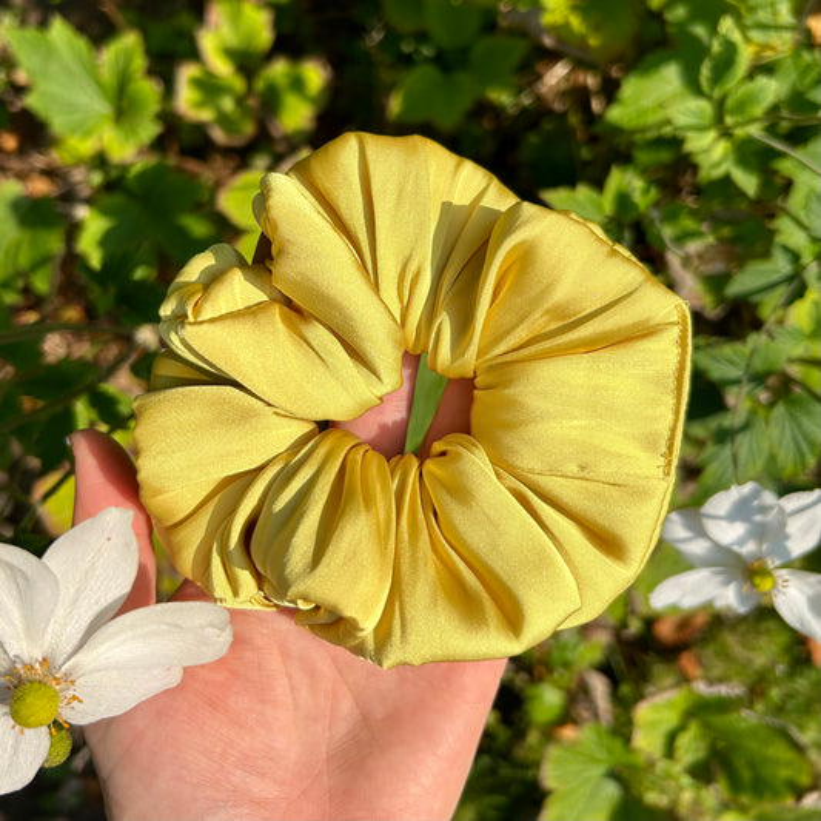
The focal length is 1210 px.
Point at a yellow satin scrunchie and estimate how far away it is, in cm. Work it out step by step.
Location: (342, 356)
Endpoints: (139, 398), (680, 430)
Span in pixels = √((680 − 139)² + (430 − 398)²) = 542 px
True span ≈ 12.9 cm
Distance from the camera = focal length × true span / span in pixels = 1210 × 12.9 / 542 = 28.8 cm
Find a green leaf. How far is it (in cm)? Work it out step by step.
Location: (90, 88)
Endpoints: (10, 31), (153, 137)
Span in pixels = √((153 − 10)² + (137 − 31)²) = 178 px
True span ≈ 6.1 cm
Distance from the camera = focal length × true span / span in pixels = 1210 × 6.1 / 178 = 41.5 cm
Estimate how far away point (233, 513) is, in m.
0.29
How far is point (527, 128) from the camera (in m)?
0.48
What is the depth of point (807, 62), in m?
0.37
